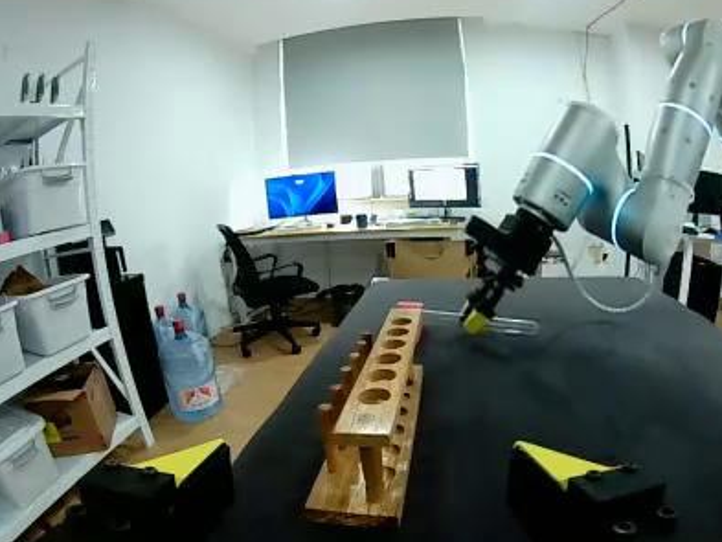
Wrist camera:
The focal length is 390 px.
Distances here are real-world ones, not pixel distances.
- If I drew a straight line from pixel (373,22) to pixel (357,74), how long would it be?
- 0.47 metres
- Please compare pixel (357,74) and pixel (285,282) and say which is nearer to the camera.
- pixel (285,282)
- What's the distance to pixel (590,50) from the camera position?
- 2.31 metres
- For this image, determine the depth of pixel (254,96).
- 3.10 metres
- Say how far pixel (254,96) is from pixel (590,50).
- 2.85 metres
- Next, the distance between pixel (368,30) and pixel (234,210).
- 1.83 metres
